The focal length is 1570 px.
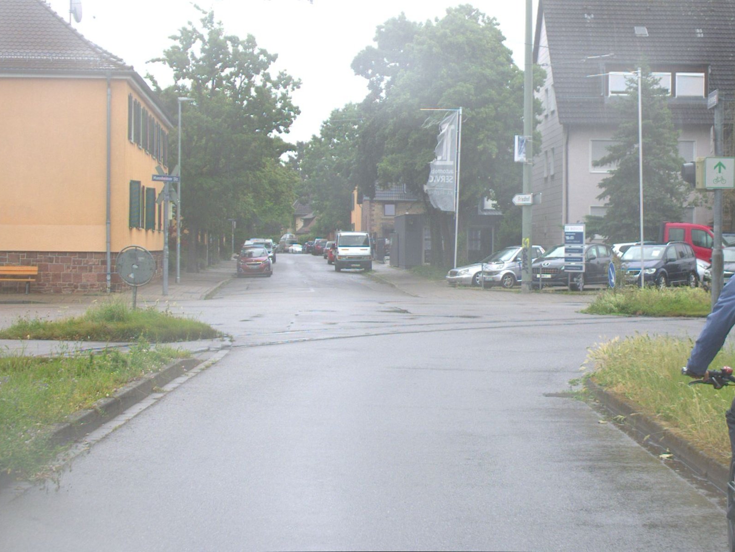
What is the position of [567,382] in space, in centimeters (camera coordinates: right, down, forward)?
(240, 127, 1888)

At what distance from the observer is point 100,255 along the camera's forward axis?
4832cm

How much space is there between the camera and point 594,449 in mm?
12425

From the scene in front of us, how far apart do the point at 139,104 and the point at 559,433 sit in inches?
1433

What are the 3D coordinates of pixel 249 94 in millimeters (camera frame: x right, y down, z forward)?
(-5499, -8410, 73512)

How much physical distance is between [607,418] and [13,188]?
35.7 m

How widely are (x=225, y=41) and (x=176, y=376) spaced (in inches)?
2242

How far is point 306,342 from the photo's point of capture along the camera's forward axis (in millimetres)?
24334

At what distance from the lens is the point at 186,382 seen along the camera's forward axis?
1708 cm

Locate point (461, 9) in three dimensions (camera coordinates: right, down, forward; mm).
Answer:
(4039, -11363, 67545)

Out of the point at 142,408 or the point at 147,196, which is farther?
the point at 147,196

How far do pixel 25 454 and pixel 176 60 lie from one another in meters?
68.4

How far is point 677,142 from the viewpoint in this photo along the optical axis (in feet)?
210

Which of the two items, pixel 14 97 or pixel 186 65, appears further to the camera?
pixel 186 65

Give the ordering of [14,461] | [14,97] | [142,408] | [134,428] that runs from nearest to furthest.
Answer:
[14,461]
[134,428]
[142,408]
[14,97]

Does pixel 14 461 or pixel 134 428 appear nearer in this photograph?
pixel 14 461

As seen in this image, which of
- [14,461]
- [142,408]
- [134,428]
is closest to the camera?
[14,461]

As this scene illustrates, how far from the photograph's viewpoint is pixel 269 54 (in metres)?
71.6

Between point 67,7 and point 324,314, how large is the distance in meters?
20.6

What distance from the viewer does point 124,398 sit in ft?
45.5

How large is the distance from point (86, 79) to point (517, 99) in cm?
2231

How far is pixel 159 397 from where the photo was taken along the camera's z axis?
50.5 feet

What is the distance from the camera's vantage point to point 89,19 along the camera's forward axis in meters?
52.1
